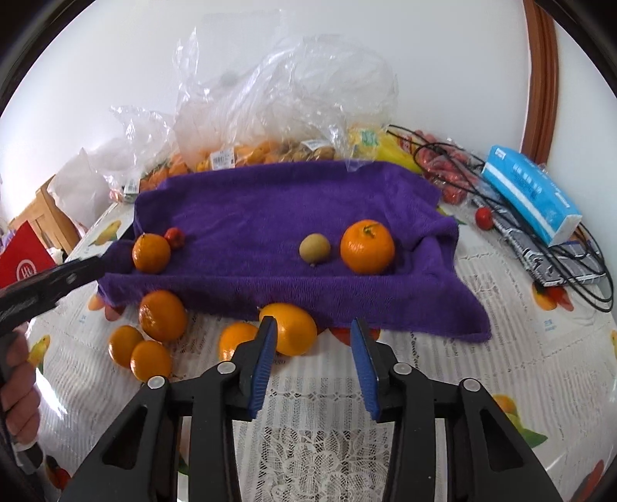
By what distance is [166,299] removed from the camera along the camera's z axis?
0.151 meters

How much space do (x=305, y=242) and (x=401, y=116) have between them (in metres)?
0.369

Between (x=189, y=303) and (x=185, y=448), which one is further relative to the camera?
(x=189, y=303)

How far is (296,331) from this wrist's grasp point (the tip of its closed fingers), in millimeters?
16

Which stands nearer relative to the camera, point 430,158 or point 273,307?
point 273,307

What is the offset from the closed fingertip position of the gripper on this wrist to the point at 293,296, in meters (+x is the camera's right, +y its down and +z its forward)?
(-0.014, -0.014, 0.024)

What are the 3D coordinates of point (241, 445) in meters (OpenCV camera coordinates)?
(-0.043, 0.110, 0.107)

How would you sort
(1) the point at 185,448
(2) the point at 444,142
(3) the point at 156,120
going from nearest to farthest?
(1) the point at 185,448 < (3) the point at 156,120 < (2) the point at 444,142

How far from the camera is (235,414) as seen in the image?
0.212 feet

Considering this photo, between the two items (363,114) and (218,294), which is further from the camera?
(363,114)

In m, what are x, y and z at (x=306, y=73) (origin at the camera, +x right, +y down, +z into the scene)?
(-0.009, -0.243, 0.235)

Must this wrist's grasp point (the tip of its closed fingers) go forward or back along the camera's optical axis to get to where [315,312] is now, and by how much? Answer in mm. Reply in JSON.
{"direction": "forward", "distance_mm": 29}

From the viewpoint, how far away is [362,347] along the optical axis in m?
0.092

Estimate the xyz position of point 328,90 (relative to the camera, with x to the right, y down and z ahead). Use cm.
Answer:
(2.0, -22.9, 25.6)

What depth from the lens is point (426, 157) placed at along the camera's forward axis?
11.66 inches

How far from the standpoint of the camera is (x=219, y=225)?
258 millimetres

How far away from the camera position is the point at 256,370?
7.7 centimetres

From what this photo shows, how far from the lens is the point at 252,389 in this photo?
6.9cm

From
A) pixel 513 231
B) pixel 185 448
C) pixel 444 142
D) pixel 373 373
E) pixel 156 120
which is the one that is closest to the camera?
pixel 373 373

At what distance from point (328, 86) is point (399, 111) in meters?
0.199

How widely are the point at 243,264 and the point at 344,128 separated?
180 mm

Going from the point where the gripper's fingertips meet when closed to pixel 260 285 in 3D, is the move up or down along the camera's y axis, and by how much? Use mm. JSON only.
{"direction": "up", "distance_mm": 22}

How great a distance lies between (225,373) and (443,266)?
0.486 ft

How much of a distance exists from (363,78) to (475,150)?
1.161ft

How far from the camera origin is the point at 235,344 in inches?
5.18

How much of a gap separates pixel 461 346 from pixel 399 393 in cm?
10.9

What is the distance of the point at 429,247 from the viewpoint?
0.547 ft
